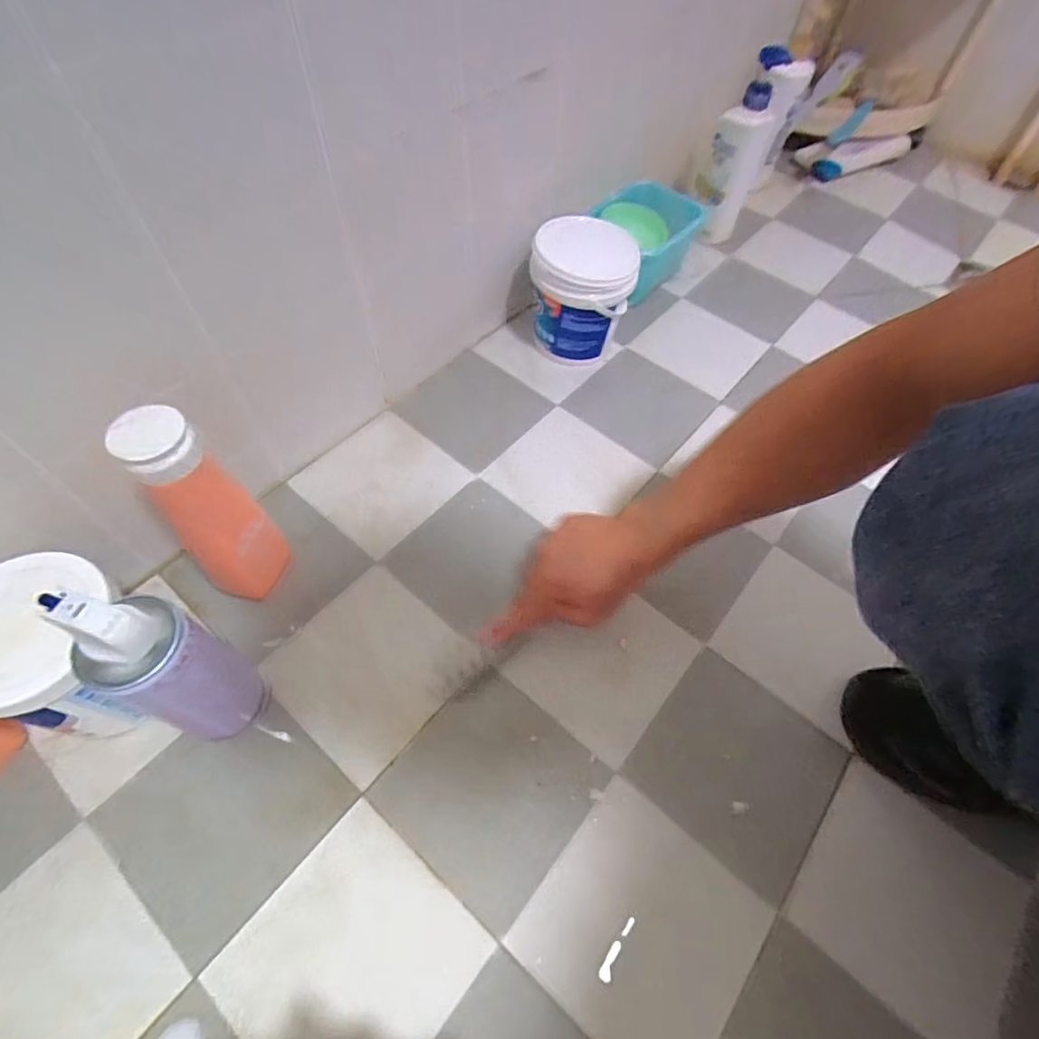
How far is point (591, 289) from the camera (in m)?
0.63
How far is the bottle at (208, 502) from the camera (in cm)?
45.1
